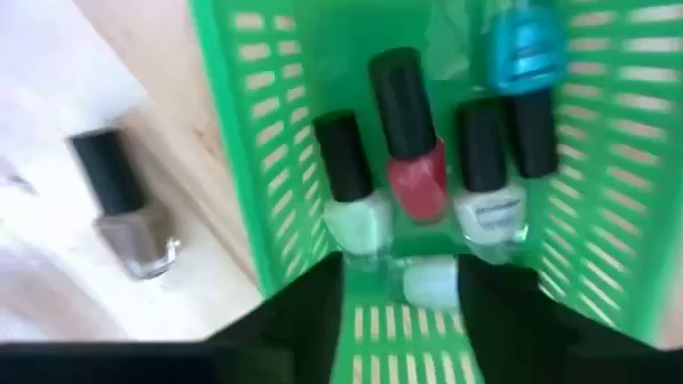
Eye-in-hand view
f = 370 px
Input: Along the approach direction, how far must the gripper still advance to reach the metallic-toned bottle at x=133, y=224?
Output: The fingertips would draw level with the metallic-toned bottle at x=133, y=224 after a forward move of 37mm.
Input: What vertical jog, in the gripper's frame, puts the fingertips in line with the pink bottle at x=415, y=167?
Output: The up/down offset of the pink bottle at x=415, y=167 from the tool axis, in gripper coordinates, is 24mm up.
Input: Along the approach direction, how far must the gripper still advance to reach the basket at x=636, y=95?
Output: The fingertips would draw level with the basket at x=636, y=95 after a forward move of 8mm.
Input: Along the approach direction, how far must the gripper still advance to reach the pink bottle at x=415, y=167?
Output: The fingertips would draw level with the pink bottle at x=415, y=167 after a forward move of 25mm.
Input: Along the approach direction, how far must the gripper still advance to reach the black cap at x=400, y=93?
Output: The fingertips would draw level with the black cap at x=400, y=93 after a forward move of 25mm.
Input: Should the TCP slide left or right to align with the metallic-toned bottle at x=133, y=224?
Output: In the photo, the metallic-toned bottle at x=133, y=224 is found to the left of the gripper.
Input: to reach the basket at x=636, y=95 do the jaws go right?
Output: Yes.
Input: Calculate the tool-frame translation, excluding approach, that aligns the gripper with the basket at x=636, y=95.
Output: The alignment correction needed for the basket at x=636, y=95 in the gripper's own frame is 62mm right and 49mm up.
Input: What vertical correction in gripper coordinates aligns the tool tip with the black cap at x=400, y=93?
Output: In the gripper's own frame, the vertical correction needed to align with the black cap at x=400, y=93 is 48mm up.
